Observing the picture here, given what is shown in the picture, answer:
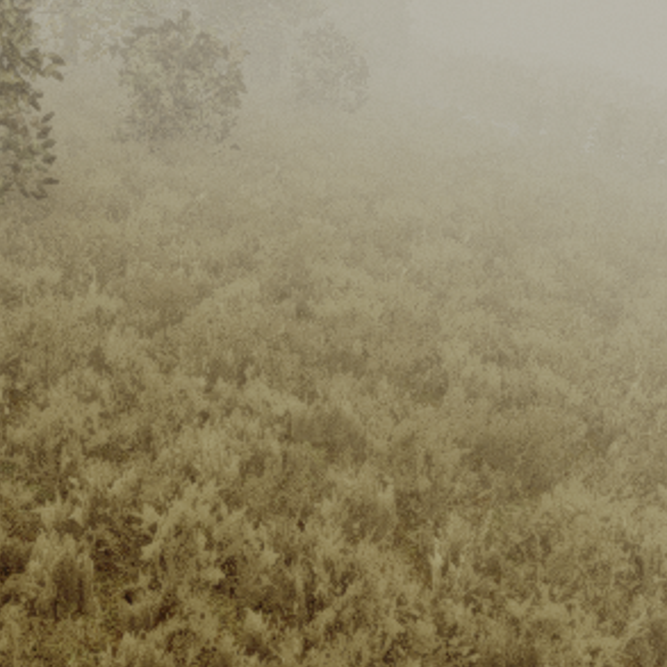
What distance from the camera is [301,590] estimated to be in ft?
13.5

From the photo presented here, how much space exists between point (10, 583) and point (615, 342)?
6188mm

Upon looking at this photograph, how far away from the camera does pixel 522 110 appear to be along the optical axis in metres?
22.7

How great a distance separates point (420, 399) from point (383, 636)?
2996mm

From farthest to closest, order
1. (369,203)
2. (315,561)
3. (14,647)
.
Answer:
(369,203), (315,561), (14,647)

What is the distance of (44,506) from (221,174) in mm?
7667

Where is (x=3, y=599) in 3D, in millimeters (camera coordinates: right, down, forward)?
(-1684, 1322, 3808)

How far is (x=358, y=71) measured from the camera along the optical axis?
18.4 meters

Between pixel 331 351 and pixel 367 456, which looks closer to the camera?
pixel 367 456

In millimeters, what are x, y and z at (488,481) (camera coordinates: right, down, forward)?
(1107, 1032, 5584)

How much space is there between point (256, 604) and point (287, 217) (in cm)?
630

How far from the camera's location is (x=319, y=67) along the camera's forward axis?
1824 cm

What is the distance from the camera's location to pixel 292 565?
4.20 metres

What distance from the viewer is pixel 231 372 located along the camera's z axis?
19.9 ft

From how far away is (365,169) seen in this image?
41.6 feet

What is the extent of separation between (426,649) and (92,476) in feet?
6.75

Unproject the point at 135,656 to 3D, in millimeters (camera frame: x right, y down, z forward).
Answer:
(-955, 1505, 3649)

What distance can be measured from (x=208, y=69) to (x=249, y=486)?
921 centimetres

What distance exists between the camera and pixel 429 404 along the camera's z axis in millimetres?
6132

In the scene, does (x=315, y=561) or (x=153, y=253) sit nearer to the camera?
(x=315, y=561)

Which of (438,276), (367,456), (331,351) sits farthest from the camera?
(438,276)

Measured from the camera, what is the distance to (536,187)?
1361cm

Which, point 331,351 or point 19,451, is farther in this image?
point 331,351
